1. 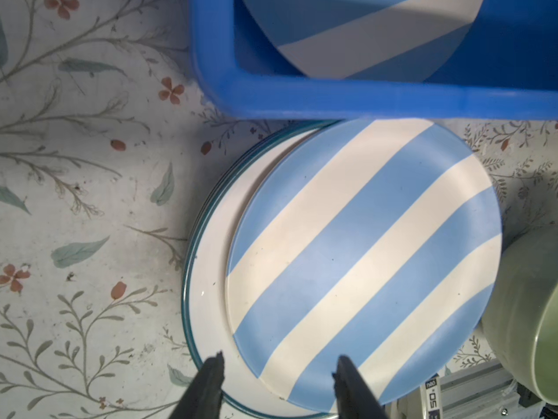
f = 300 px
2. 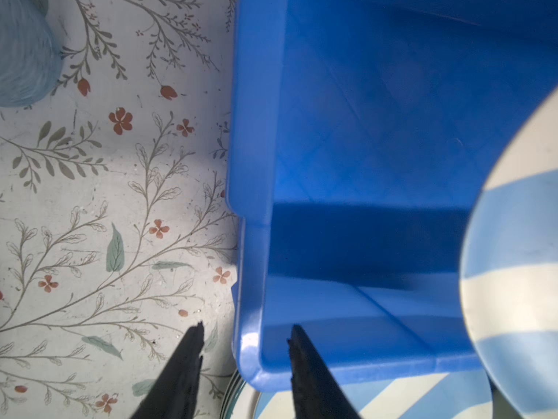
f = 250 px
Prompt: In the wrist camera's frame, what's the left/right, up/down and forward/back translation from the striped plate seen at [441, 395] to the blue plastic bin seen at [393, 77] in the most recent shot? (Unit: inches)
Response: 1.8 left / 9.9 up / 0.2 back

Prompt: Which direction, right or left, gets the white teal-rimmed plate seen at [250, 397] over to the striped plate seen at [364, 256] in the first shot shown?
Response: right

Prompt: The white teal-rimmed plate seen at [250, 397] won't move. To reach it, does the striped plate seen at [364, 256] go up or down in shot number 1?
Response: down

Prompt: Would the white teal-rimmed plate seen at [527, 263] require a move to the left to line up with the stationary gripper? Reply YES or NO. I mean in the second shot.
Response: YES

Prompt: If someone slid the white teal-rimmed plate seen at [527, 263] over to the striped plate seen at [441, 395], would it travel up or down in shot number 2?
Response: down

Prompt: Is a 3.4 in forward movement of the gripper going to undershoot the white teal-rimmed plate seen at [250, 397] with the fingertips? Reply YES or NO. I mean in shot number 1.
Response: NO

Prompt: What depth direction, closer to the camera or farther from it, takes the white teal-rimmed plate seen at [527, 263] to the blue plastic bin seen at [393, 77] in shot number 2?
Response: farther

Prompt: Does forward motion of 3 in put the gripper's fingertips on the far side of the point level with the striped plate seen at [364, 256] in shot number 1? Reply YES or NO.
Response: NO

